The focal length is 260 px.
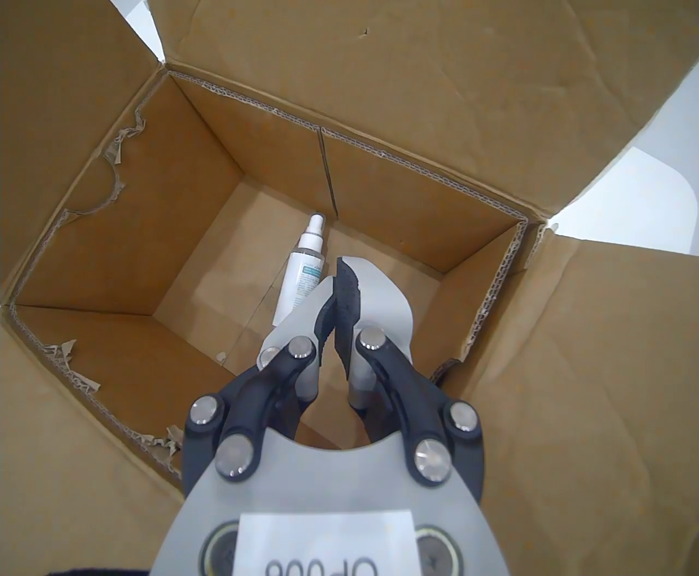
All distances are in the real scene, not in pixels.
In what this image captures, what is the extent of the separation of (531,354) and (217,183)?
1.124 ft

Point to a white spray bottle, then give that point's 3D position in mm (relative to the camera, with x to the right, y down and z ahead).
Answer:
(306, 268), at (-34, -13, 282)

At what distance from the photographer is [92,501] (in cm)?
13.1

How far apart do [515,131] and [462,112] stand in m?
0.03

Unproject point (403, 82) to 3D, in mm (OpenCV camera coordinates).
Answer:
(34, -101, 128)

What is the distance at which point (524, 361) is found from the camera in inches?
4.85

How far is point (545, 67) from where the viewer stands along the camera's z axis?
0.10 metres

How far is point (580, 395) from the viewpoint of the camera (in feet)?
0.34

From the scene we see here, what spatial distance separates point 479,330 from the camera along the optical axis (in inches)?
5.87

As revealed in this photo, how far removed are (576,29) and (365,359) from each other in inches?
5.68

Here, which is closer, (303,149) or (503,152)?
(503,152)

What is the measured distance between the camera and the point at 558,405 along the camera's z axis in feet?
0.35

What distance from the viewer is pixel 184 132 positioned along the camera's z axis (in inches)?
9.63

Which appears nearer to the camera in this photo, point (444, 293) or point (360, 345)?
point (360, 345)

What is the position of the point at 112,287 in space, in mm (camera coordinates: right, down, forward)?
(-227, 6, 261)

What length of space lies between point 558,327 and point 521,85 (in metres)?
0.11

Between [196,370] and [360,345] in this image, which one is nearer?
[360,345]

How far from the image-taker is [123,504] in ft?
0.44
